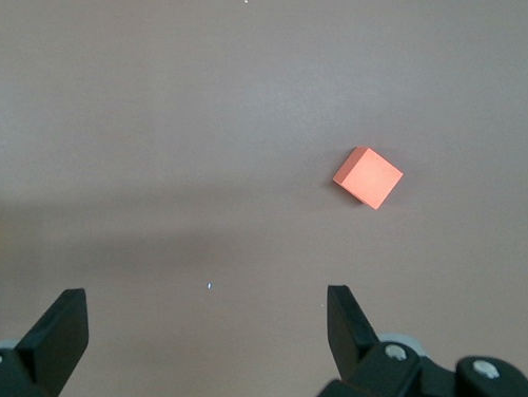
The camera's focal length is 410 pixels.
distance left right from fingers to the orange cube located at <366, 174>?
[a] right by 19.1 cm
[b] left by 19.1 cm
[a] right by 19.1 cm
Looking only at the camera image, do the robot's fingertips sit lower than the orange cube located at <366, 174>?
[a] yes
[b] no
[a] yes
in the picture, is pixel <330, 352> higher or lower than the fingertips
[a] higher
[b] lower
[b] lower
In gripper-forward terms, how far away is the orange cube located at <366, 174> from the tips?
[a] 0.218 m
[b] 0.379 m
[b] 0.379 m
